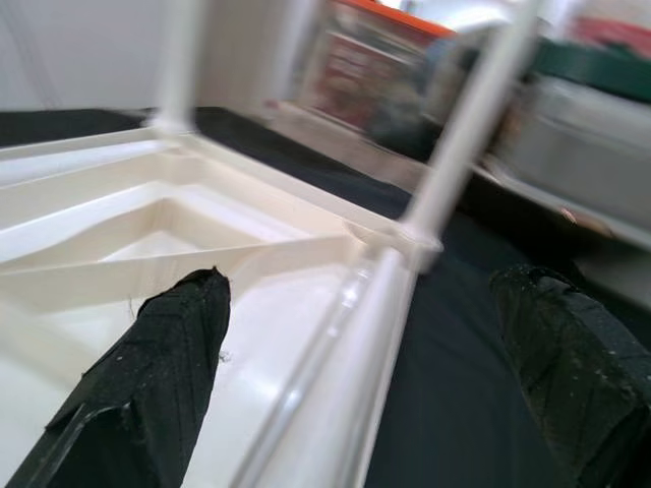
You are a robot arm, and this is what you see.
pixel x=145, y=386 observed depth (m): 0.061
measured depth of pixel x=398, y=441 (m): 0.227
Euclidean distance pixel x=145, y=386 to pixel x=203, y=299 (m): 0.027
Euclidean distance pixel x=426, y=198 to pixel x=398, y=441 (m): 0.234
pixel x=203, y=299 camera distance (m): 0.086
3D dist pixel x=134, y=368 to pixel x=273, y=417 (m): 0.161
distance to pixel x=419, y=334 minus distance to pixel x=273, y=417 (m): 0.112
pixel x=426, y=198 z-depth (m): 0.396
